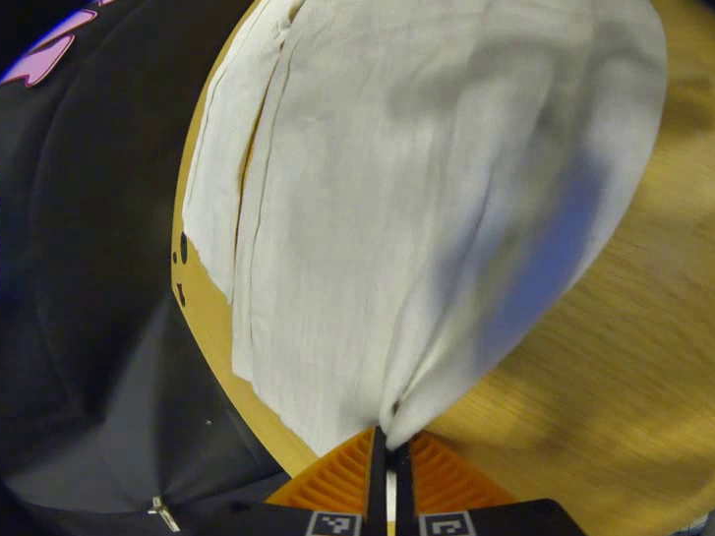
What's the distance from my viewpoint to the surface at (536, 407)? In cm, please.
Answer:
~7.9 cm
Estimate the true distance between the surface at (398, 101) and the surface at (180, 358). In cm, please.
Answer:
~64.6 cm
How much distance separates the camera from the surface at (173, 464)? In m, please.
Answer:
~0.417 m
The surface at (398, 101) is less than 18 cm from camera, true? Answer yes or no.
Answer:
yes
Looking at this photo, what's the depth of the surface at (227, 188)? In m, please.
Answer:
~0.250 m
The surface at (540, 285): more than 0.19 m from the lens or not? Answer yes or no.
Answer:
no
